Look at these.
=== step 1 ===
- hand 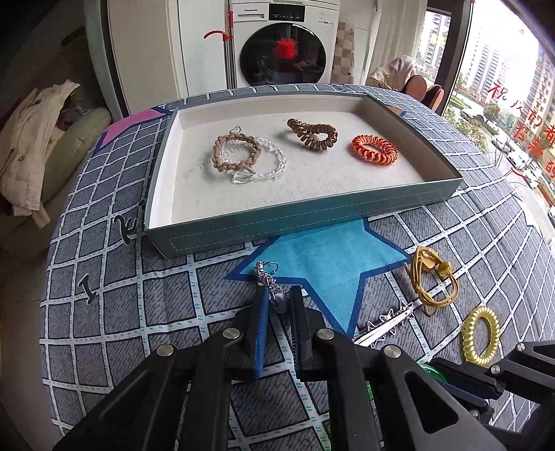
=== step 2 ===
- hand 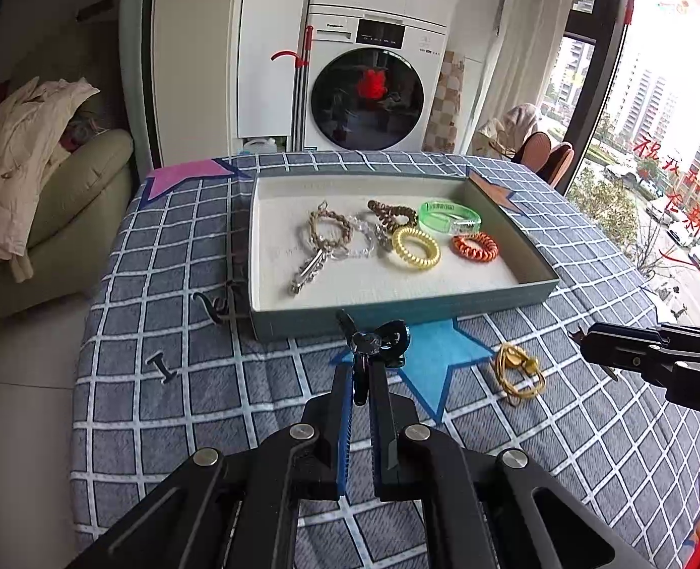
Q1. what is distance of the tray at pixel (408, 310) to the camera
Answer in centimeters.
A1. As far as I can tell, the tray at pixel (408, 310) is 23.2 cm from the camera.

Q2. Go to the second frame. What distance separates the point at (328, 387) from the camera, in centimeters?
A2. The distance from the camera to the point at (328, 387) is 20.5 cm.

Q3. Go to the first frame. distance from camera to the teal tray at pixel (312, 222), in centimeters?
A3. Along the camera's viewing axis, the teal tray at pixel (312, 222) is 15.0 cm out.

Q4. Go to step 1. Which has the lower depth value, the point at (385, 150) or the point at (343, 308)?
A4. Looking at the point at (385, 150) and the point at (343, 308), the camera sits closer to the point at (343, 308).

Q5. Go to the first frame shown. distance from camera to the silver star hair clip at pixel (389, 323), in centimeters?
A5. The z-distance from the camera to the silver star hair clip at pixel (389, 323) is 11.0 cm.

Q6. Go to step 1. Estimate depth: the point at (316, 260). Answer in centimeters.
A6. The range from the camera to the point at (316, 260) is 14.4 cm.

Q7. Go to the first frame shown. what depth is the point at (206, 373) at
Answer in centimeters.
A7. From the lens, the point at (206, 373) is about 5.3 cm away.

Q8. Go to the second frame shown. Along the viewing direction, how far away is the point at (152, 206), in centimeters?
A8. The distance between the lens and the point at (152, 206) is 33.9 cm.

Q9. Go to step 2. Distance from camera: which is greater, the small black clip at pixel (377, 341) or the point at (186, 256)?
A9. Of the small black clip at pixel (377, 341) and the point at (186, 256), the more distant from the viewpoint is the point at (186, 256).

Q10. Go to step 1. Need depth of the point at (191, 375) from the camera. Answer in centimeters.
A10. Along the camera's viewing axis, the point at (191, 375) is 5.8 cm out.

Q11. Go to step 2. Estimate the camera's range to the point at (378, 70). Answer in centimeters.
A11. Along the camera's viewing axis, the point at (378, 70) is 106.9 cm out.

